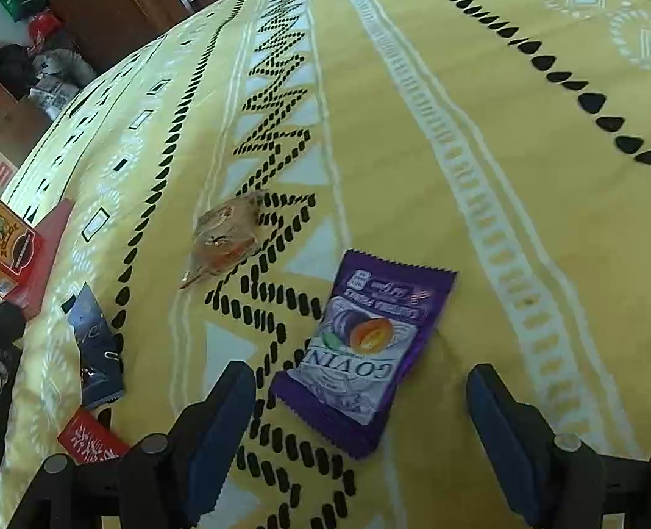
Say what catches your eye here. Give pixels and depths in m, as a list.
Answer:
- purple packet [364,348]: 0.140 m
- pastry [227,235]: 0.222 m

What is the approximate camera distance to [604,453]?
79mm

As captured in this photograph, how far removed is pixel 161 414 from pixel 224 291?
7.6 cm

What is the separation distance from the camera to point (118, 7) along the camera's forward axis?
5.595 feet

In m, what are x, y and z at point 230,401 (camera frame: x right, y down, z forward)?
(-0.024, 0.034, 0.086)

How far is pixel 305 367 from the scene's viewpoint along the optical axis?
0.482 feet

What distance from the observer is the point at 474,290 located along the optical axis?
135mm

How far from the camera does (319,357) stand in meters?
0.146

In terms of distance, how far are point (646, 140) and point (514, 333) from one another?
0.125 m

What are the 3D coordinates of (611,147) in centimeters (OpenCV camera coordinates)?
(13.6, -5.8, 13.5)

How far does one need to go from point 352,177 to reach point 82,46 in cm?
294.2

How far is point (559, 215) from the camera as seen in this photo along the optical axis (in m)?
0.133

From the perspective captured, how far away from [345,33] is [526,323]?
1.105ft

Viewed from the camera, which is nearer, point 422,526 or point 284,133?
point 422,526

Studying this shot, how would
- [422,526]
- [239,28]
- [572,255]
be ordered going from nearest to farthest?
[422,526]
[572,255]
[239,28]

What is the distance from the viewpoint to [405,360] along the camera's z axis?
0.131 metres

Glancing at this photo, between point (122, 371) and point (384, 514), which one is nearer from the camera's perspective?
point (384, 514)

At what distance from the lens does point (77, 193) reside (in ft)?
1.397
